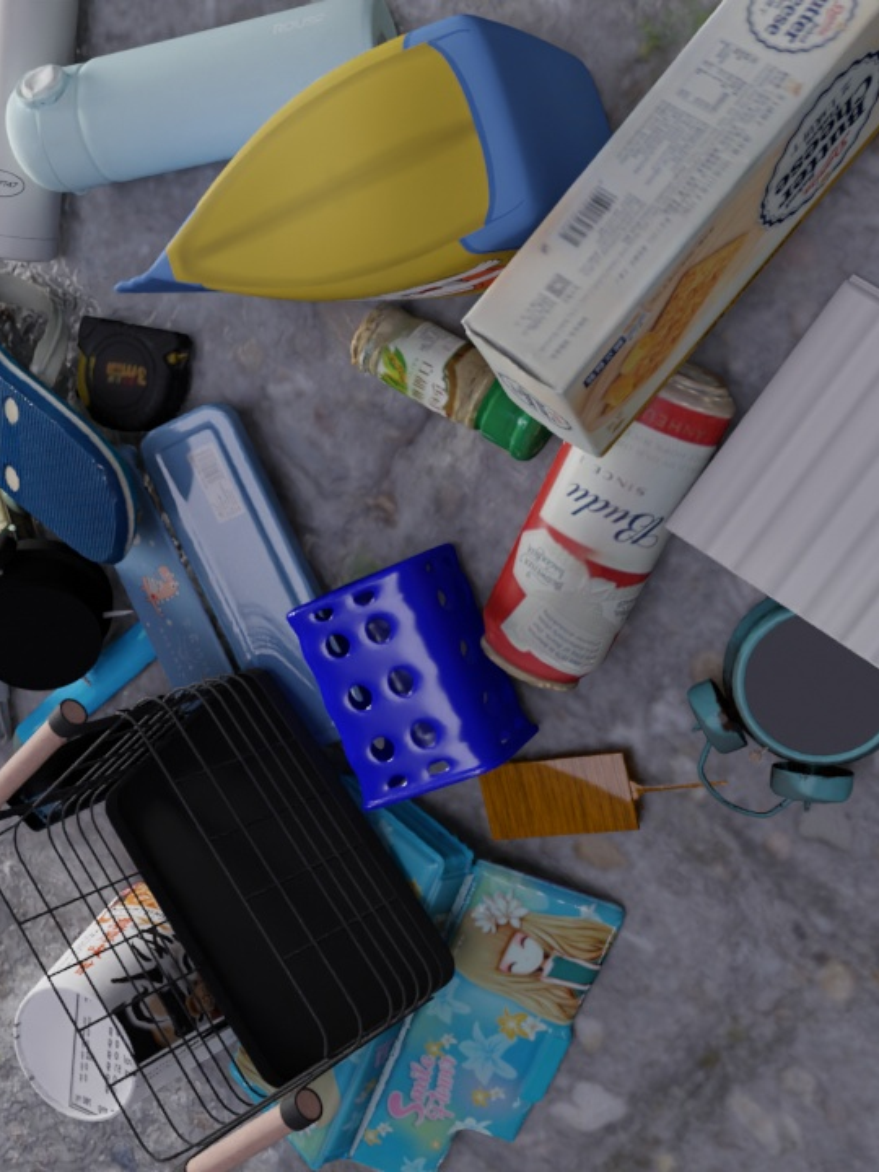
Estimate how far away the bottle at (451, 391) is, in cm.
77.3
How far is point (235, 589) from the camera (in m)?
0.847
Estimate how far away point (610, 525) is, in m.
0.707
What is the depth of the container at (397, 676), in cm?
79.9
